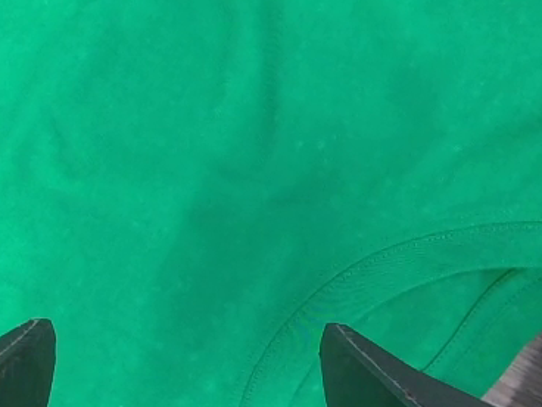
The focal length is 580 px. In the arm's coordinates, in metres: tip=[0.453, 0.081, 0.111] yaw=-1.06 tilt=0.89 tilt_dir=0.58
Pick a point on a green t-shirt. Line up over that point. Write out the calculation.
Green t-shirt: at (190, 140)
Spot straight below the gripper: (205, 316)
Offset right in the picture: about -0.006 m
Offset up in the picture: about 0.072 m
Picture right, in the arm's axes = (cos(yaw), sin(yaw)) = (cos(-1.06), sin(-1.06)) = (0.489, -0.872)
Picture up, in the arm's axes = (-sin(yaw), cos(yaw)) = (0.872, 0.489)
Move = offset right * picture right + offset up * picture up = -0.006 * (0.489, -0.872) + 0.072 * (0.872, 0.489) = (0.060, 0.040) m
New position = tip + move = (0.453, 0.081) + (0.060, 0.040) = (0.513, 0.121) m
Length of the move = sqrt(0.060^2 + 0.040^2) = 0.072 m
Lined up before the move (within 0.02 m)? 0.072 >= 0.02, so no
